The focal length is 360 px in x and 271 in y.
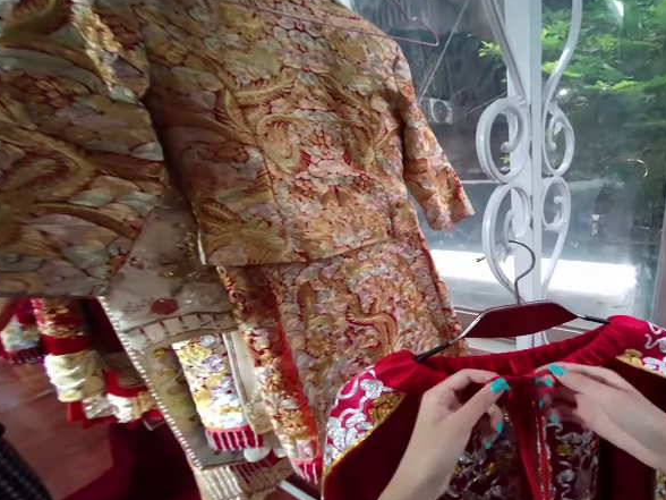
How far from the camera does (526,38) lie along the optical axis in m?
0.285

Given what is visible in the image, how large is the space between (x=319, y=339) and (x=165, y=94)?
0.426 metres

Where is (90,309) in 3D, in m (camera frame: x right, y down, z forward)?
(-0.348, 0.126, 0.748)

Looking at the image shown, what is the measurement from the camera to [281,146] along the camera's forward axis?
0.506 meters

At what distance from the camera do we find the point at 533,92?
0.995 ft

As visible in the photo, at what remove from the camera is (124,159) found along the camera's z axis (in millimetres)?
468

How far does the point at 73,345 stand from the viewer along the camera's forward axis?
2.329ft

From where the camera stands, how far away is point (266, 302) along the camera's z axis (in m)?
0.557

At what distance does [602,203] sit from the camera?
529 millimetres

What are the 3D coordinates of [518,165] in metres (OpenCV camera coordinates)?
(0.169, -0.108, 0.311)

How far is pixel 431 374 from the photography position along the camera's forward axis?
34.9cm

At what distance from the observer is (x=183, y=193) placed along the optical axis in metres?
0.522

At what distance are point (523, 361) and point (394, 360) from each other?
14.3cm

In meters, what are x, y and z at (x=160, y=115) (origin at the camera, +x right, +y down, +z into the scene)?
(-0.156, -0.177, 0.455)
